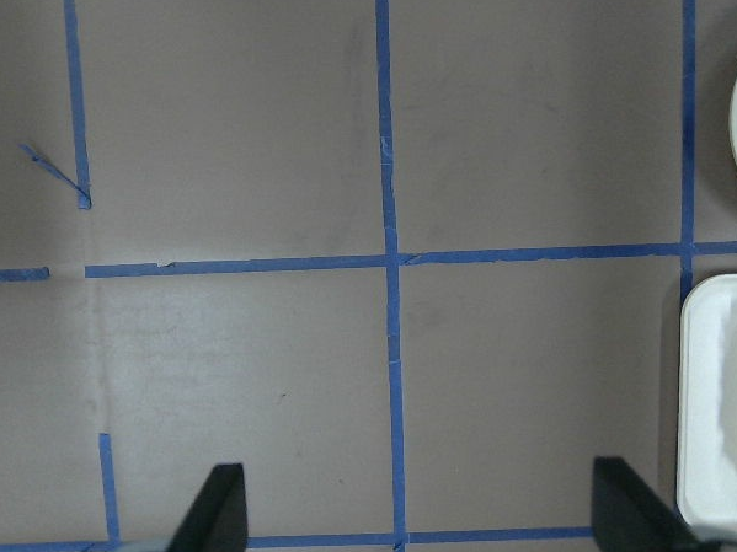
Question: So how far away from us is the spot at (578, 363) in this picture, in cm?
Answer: 47.1

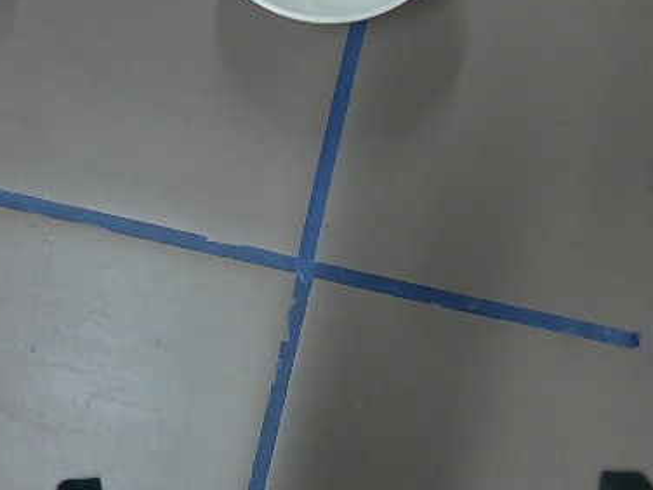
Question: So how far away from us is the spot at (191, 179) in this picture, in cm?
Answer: 48.9

